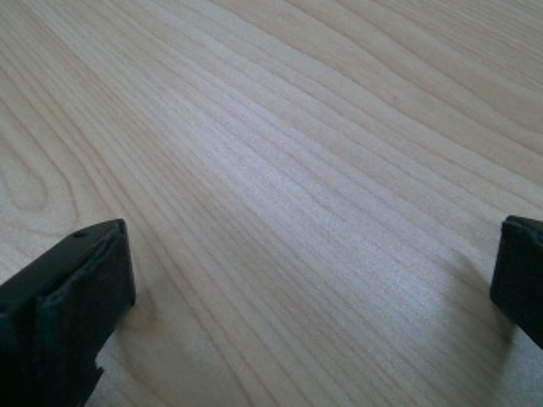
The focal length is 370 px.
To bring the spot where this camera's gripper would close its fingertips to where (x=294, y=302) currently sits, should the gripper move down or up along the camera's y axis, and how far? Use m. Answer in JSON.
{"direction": "down", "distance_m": 0.019}

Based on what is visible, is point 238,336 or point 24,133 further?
point 24,133

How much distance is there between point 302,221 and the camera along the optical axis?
4.11 inches

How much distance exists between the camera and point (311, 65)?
0.132 meters

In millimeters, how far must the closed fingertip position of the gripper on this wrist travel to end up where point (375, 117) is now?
43

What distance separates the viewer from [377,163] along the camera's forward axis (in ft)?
0.370

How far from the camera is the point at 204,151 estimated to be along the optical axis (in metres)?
0.116

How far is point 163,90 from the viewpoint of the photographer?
128mm

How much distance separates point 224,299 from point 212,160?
0.142ft

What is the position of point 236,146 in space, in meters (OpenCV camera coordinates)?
(-0.011, -0.018, 0.116)

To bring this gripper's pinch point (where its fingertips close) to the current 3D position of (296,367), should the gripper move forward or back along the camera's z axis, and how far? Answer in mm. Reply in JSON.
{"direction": "back", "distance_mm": 25}

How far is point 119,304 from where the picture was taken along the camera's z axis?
7.9 cm

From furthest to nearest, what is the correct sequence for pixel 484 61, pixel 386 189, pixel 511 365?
pixel 484 61
pixel 386 189
pixel 511 365

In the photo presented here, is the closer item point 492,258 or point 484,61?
point 492,258

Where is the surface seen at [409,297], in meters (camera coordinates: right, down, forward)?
(0.036, 0.024, 0.094)

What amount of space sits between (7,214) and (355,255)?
10.0 cm

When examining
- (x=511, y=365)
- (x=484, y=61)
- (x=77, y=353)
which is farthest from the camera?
(x=484, y=61)

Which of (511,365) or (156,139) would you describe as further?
(156,139)

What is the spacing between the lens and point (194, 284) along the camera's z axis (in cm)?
9.7

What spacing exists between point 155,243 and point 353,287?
0.180ft

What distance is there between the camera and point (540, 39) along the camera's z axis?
13.7cm

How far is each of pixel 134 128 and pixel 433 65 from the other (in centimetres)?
10.7

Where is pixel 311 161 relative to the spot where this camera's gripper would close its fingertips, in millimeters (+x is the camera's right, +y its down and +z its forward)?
(2, -19, 1)

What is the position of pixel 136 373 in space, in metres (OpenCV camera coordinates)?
(-0.032, 0.040, 0.087)

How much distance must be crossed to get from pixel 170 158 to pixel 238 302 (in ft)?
0.164

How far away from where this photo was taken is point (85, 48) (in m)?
0.138

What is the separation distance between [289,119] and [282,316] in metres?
0.063
